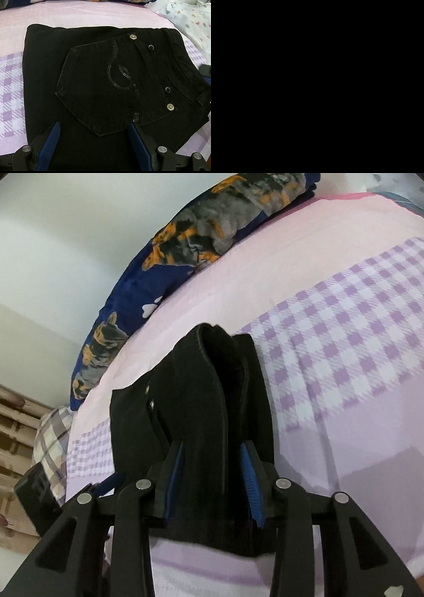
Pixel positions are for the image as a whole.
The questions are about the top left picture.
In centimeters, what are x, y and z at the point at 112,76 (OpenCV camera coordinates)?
(0.8, -1.1, 14.5)

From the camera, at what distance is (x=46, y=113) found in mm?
115

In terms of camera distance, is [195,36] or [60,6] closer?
[60,6]

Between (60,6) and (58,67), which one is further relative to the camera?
(60,6)

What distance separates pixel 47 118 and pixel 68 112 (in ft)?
0.072

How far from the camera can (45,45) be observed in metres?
0.144

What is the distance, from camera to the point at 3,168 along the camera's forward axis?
4.9 cm

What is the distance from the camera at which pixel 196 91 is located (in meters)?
0.170

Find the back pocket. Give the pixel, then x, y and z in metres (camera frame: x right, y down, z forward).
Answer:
[99, 89], at (-0.006, 0.004, 0.136)

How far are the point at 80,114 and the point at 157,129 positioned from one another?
0.285 feet

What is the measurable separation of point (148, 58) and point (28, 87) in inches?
6.06

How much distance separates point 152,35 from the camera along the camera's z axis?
0.600 ft

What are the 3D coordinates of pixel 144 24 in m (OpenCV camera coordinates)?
(0.129, -0.196, 0.372)

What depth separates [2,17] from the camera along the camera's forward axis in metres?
0.225

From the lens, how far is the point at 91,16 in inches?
12.00

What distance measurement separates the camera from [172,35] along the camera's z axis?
0.189 m

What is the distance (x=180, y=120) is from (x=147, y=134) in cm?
5.7

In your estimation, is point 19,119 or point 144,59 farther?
point 144,59
